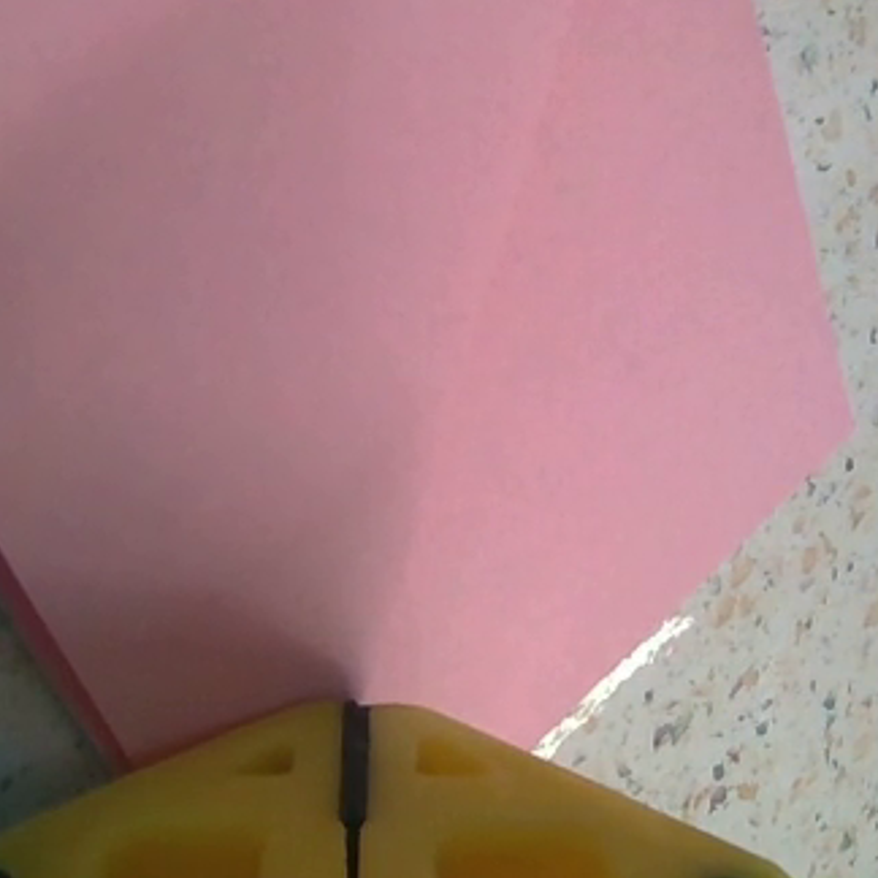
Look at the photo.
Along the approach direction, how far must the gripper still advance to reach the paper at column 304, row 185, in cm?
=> 1.4 centimetres
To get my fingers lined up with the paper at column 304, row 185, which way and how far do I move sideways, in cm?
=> left 0.4 centimetres
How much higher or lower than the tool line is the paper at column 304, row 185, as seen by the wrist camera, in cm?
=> up 4.8 centimetres
